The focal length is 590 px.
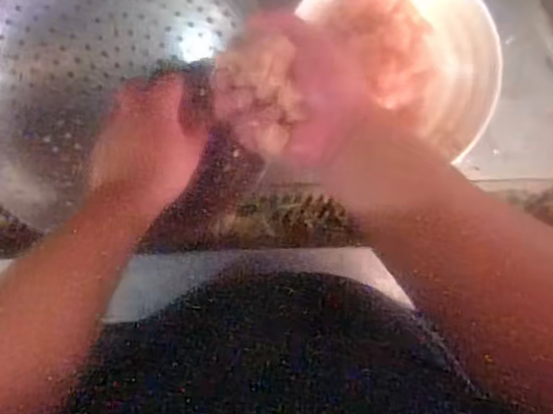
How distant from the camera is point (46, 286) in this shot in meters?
0.46

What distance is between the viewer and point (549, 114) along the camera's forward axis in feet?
2.24

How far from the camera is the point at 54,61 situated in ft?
1.86

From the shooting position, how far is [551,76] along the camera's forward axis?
670 mm

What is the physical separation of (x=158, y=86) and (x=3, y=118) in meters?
0.15

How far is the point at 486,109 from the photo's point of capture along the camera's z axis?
0.59 m

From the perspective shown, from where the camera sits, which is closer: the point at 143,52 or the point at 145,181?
the point at 145,181

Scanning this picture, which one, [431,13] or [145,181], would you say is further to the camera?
[431,13]

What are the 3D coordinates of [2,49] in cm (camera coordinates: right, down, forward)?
(-25.6, -14.8, 52.6)

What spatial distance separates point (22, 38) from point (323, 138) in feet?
1.06

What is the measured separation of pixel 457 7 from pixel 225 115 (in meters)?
0.28

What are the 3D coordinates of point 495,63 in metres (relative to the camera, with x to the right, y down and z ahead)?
(0.207, -0.138, 0.576)

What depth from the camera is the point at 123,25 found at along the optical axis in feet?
1.88

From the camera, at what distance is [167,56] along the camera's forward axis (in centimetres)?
58.7

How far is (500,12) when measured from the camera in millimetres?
650

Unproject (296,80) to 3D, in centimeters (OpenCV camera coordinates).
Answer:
(1.3, -9.1, 42.1)

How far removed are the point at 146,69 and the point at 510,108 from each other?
404 millimetres

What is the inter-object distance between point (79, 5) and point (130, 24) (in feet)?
0.17

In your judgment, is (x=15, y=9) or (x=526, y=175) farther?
(x=526, y=175)

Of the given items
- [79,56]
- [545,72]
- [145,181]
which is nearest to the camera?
[145,181]

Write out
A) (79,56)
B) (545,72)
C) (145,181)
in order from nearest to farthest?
1. (145,181)
2. (79,56)
3. (545,72)

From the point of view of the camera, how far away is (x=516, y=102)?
0.68 m

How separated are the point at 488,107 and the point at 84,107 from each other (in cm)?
40.3
